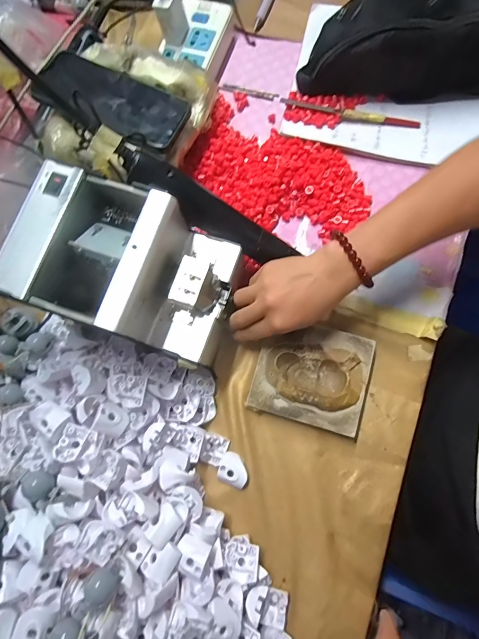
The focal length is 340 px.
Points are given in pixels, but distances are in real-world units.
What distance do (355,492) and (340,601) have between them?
0.343 ft

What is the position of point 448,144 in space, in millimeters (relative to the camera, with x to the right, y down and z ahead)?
(269, -226, 442)

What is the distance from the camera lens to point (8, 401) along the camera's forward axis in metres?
0.35

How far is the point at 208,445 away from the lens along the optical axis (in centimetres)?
36.6

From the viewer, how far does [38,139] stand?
424 mm

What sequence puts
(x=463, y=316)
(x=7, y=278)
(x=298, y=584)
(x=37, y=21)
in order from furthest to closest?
(x=463, y=316), (x=37, y=21), (x=298, y=584), (x=7, y=278)

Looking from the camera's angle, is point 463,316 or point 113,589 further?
point 463,316

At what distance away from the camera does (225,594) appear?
31.4 centimetres

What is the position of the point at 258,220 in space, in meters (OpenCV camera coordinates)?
(0.023, -0.121, 0.420)

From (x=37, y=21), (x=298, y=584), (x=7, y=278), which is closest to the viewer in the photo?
(x=7, y=278)

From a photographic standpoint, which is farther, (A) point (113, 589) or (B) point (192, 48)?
(B) point (192, 48)

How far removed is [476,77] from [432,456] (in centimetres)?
47.3

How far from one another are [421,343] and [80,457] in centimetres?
37.2

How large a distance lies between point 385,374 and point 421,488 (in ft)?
0.52

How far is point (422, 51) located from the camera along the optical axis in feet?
1.31

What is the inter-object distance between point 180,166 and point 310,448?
36.4 centimetres

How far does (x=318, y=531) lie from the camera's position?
0.35 meters

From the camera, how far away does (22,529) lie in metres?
0.29

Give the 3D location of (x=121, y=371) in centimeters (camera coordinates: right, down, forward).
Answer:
(-12.2, 5.4, 35.6)

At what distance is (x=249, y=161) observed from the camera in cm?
44.7

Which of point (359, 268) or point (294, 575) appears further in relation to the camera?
point (294, 575)

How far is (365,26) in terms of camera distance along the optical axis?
411mm

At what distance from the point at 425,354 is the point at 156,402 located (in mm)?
301
